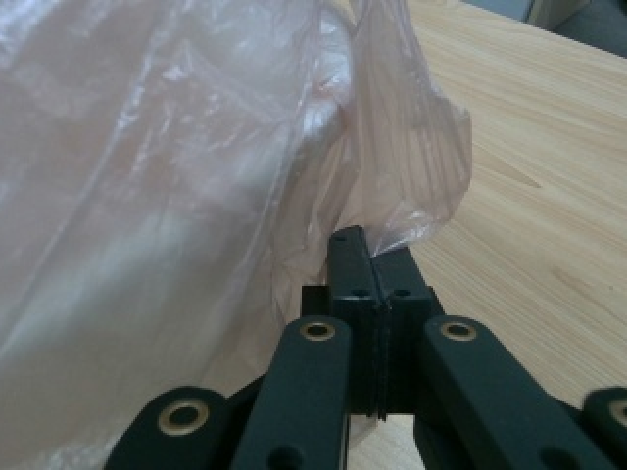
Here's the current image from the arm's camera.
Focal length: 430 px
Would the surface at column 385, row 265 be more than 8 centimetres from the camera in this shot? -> yes
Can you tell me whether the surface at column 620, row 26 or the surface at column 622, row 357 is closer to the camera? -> the surface at column 622, row 357
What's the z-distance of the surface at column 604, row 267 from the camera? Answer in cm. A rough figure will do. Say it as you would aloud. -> twenty-three centimetres
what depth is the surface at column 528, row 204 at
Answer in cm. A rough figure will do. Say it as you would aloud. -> twenty-six centimetres
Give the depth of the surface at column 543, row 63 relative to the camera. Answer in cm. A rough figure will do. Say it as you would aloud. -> thirty-five centimetres
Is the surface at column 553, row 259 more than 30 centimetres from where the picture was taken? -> no
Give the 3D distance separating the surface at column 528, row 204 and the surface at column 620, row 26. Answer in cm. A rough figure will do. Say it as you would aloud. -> one hundred eighty centimetres
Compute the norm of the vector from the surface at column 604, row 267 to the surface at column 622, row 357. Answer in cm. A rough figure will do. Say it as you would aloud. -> five centimetres
